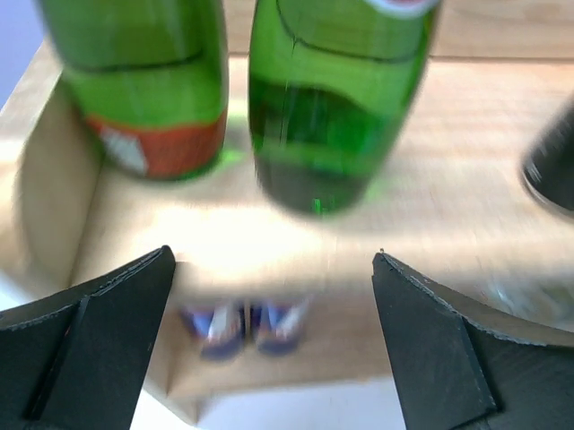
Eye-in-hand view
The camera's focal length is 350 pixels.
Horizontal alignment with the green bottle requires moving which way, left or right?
Right
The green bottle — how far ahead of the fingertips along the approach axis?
34 millimeters
